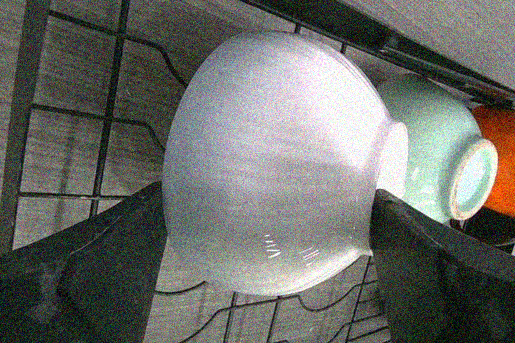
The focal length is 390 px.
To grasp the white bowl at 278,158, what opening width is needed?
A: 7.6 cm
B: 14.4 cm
A
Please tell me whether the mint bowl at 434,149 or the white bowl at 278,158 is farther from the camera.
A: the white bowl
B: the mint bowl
B
